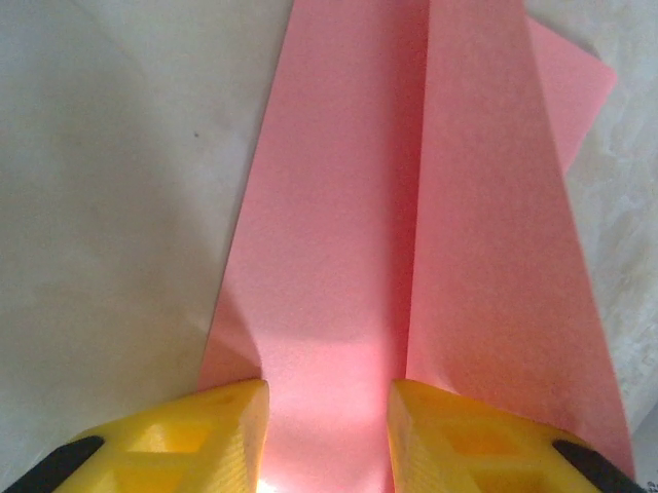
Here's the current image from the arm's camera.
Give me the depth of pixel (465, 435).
7.1 cm
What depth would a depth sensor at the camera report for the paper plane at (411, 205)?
9.1 cm
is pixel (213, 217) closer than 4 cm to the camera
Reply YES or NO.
NO
